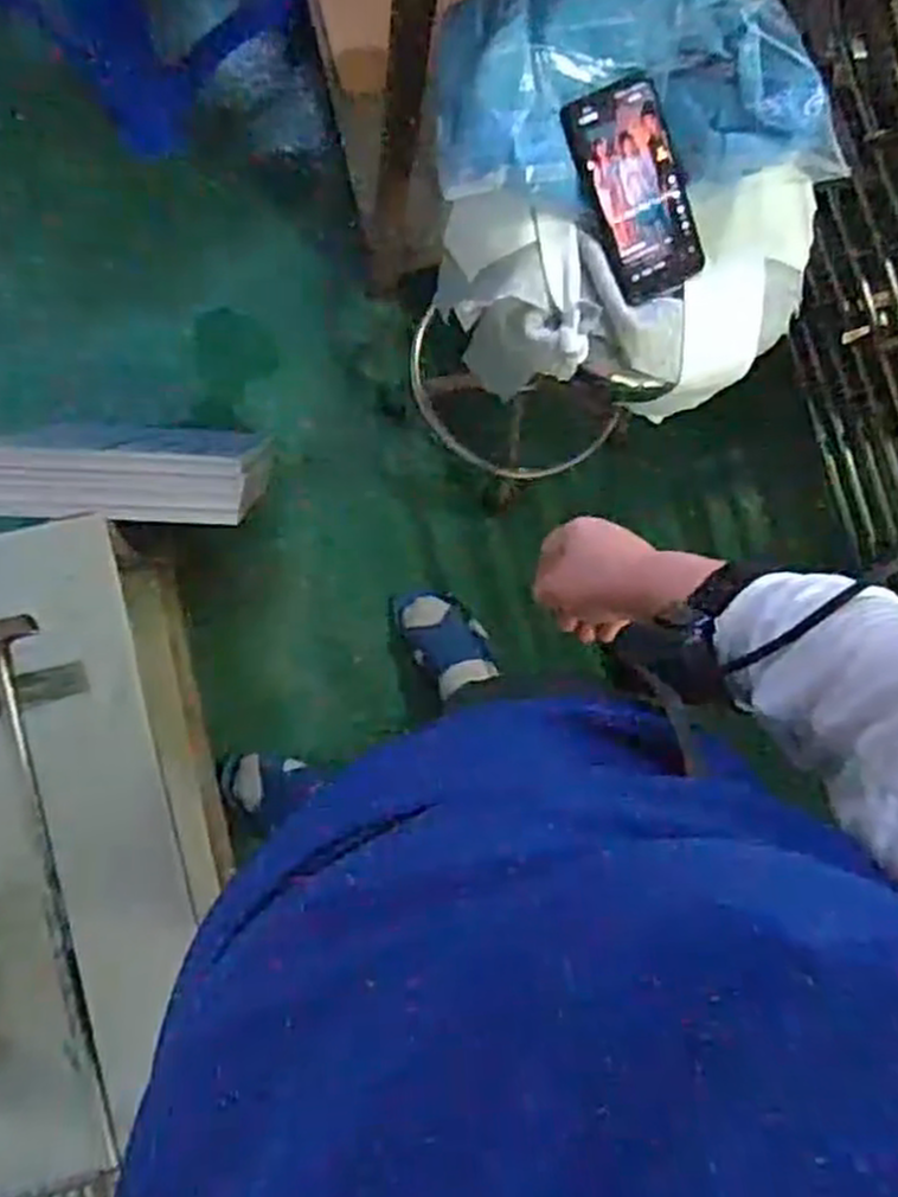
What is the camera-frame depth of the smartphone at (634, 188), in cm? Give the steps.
Opposite edges: (602, 88), (670, 294)
Physical size across the line of sight ≈ 17.0 cm
Apparent size = √((670 - 602)² + (294 - 88)²) = 217 px
Focal length ≈ 920 px
Distance from the camera = focal length × physical size / apparent size = 920 × 17.0 / 217 = 72.1 cm
